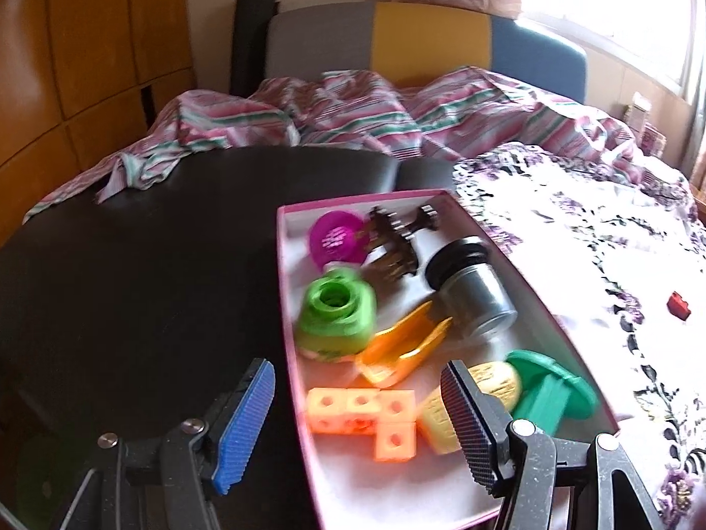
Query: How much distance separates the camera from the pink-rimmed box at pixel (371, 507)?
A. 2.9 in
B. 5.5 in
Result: B.
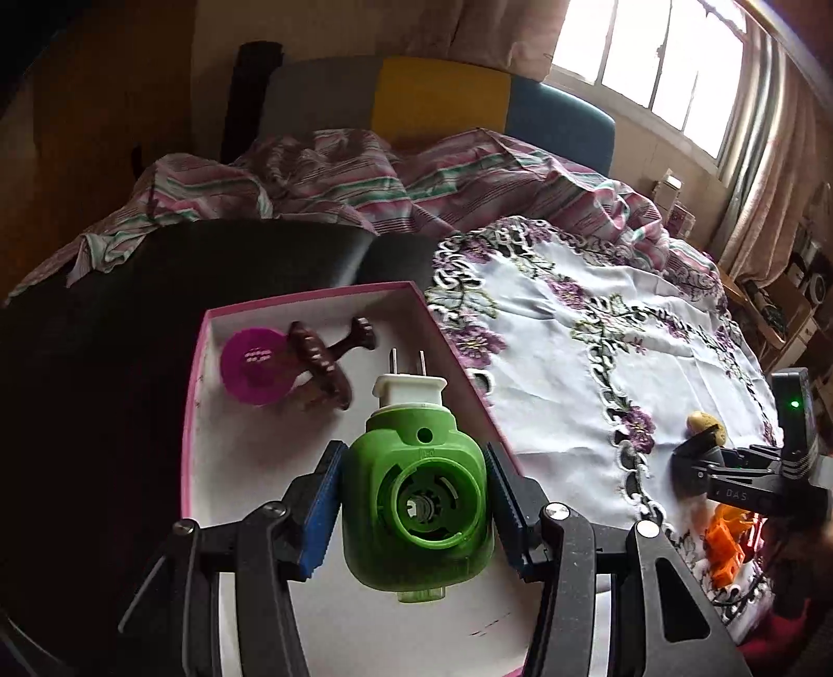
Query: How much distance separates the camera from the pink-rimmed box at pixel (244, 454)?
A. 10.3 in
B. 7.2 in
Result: B.
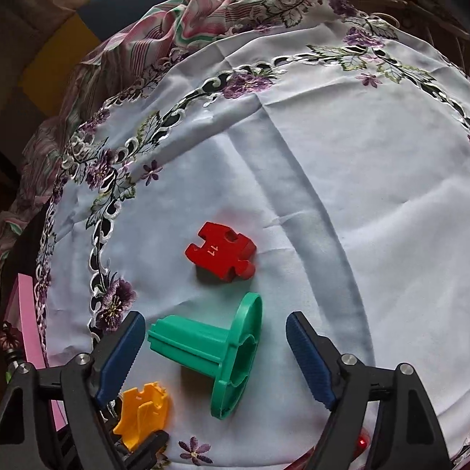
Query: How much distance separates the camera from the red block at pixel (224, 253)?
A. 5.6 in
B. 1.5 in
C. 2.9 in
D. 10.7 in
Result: A.
